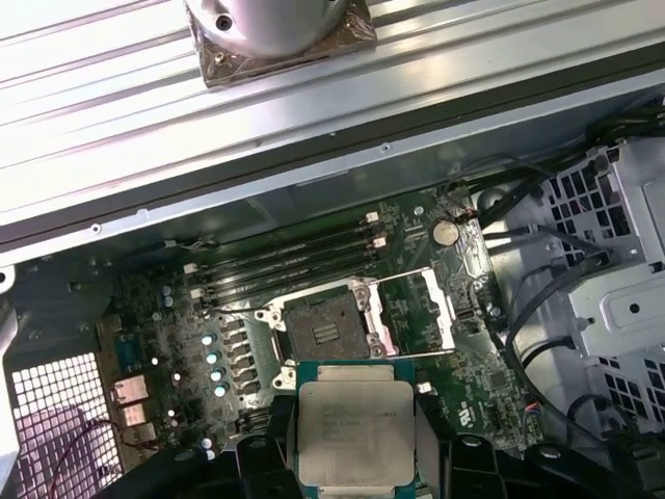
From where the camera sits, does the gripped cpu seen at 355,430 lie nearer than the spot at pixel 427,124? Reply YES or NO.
YES.
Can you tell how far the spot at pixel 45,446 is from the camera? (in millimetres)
230 mm.
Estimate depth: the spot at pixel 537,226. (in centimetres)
34.4 cm.
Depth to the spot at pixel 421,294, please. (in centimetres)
33.0 cm.
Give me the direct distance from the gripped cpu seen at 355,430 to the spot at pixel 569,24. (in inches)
15.9 in.
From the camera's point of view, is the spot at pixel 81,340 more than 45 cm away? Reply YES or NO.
NO.
